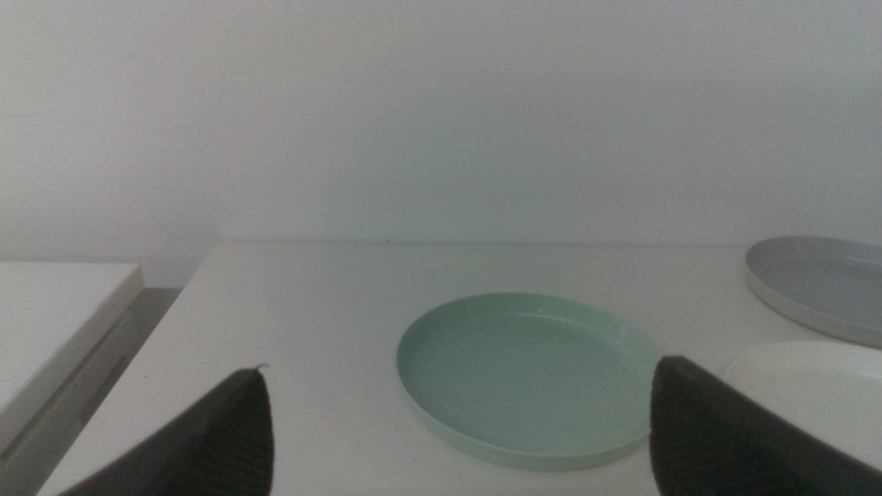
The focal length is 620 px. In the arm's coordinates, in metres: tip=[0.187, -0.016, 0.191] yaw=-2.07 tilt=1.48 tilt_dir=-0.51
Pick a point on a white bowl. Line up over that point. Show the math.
White bowl: pixel (813, 393)
Going straight down, the gripper lands: below the image
Gap right in the image ~ 0.263 m
Gap up in the image ~ 0.246 m
Image right, in the arm's axes = (cos(yaw), sin(yaw)) = (cos(-2.07), sin(-2.07)) = (-0.479, -0.878)
Image up, in the arm's axes = (-sin(yaw), cos(yaw)) = (0.878, -0.479)
Move = gap right * image right + gap up * image up = 0.263 * (-0.479, -0.878) + 0.246 * (0.878, -0.479) = (0.090, -0.349) m
New position = tip + move = (0.187, -0.016) + (0.090, -0.349) = (0.277, -0.365) m
Distance to move = sqrt(0.090**2 + (-0.349)**2) = 0.360 m
Already lined up (within 0.02 m)? 0.360 >= 0.02, so no
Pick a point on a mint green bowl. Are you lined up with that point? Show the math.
Mint green bowl: pixel (531, 372)
Going straight down, the gripper lands: below the image
Gap right in the image ~ 0.072 m
Gap up in the image ~ 0.265 m
Image right, in the arm's axes = (cos(yaw), sin(yaw)) = (cos(-2.07), sin(-2.07)) = (-0.479, -0.878)
Image up, in the arm's axes = (-sin(yaw), cos(yaw)) = (0.878, -0.479)
Move = gap right * image right + gap up * image up = 0.072 * (-0.479, -0.878) + 0.265 * (0.878, -0.479) = (0.198, -0.190) m
New position = tip + move = (0.187, -0.016) + (0.198, -0.190) = (0.385, -0.206) m
Distance to move = sqrt(0.198**2 + (-0.190)**2) = 0.274 m
Lined up (within 0.02 m)? 0.274 >= 0.02, so no
